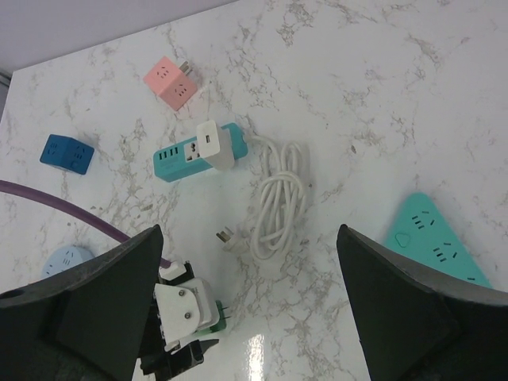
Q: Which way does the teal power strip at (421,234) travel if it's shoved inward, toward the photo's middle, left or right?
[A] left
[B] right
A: [A]
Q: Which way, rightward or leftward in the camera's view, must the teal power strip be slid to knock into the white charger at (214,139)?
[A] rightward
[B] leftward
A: [B]
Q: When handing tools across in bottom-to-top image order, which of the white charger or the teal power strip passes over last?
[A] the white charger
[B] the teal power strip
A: [A]
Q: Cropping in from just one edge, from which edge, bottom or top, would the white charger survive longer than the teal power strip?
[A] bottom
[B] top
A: [A]
